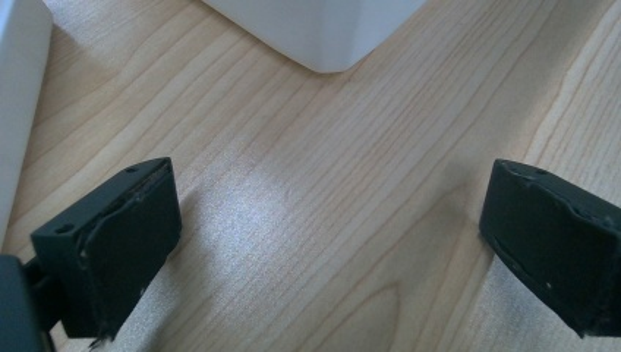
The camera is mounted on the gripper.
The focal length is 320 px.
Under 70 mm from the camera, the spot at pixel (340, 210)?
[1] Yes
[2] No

2

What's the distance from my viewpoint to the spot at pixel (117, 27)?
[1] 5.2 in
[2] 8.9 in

1

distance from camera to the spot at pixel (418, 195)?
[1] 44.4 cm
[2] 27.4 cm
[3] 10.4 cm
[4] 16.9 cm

3

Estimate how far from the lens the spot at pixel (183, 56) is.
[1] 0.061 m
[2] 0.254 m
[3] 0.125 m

3

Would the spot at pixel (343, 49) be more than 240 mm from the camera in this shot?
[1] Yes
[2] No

2

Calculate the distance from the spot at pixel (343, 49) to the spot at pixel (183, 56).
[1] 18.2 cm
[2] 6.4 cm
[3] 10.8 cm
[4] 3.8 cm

2

